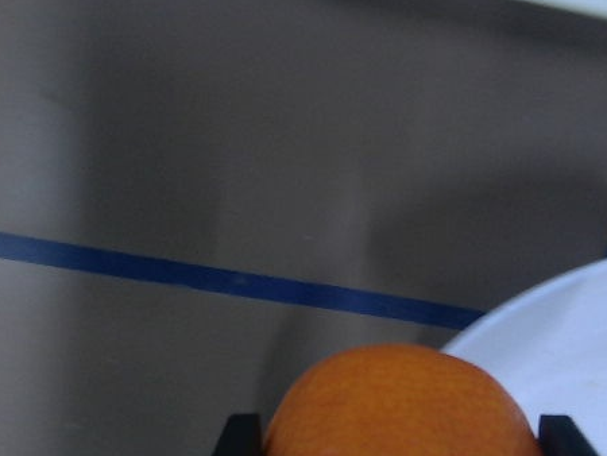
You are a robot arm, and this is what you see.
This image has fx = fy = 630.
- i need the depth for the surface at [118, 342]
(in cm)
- 24.7 centimeters
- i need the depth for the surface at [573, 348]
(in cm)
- 23.4 centimeters
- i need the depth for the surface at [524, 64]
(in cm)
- 21.5 centimeters
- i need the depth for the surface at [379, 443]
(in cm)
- 12.5 centimeters
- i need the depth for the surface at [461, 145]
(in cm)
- 22.4 centimeters
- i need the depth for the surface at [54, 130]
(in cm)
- 21.8 centimeters
